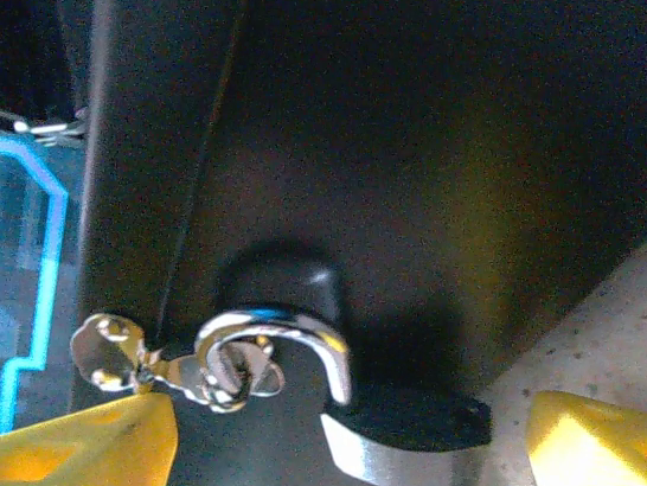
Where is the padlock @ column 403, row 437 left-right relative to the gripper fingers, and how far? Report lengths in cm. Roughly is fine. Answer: Estimate: 1 cm right.
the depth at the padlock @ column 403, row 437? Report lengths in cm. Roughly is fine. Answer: I'd say 9 cm.
